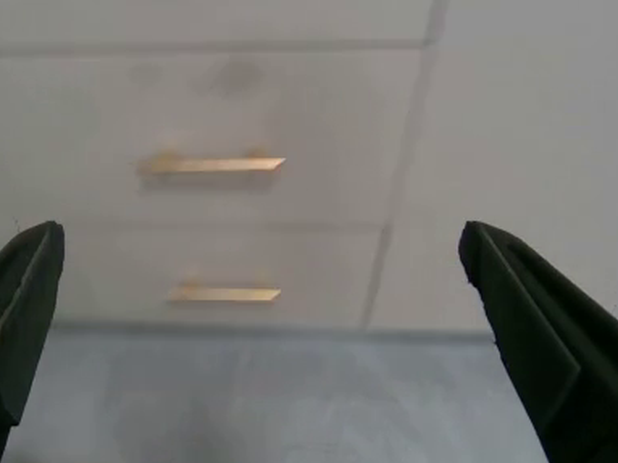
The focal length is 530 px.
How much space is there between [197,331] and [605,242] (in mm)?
565

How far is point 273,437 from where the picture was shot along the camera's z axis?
0.712 meters

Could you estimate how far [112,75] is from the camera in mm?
479

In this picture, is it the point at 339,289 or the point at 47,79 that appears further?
the point at 339,289

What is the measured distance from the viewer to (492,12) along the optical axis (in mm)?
470

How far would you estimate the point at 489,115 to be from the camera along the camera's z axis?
548mm

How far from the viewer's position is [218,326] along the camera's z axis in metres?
0.822

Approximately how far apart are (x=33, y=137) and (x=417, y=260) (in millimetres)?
485

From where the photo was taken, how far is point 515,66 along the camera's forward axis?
50.9 cm

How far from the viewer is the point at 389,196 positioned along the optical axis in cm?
61.8

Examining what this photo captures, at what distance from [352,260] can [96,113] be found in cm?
36.6

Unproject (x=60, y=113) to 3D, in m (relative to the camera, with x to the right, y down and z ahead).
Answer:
(-0.252, -0.120, 0.506)

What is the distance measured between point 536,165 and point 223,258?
375 mm

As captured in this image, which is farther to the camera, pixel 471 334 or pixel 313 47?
pixel 471 334

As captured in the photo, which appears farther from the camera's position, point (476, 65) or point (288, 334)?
point (288, 334)

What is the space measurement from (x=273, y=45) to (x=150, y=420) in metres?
0.534

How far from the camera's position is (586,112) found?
0.553m

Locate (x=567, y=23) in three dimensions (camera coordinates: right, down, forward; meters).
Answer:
(0.212, -0.174, 0.483)

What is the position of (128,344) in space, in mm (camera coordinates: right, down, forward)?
(-287, 179, 800)

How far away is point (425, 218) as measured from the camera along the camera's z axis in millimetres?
649

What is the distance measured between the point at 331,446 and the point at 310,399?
7.1cm
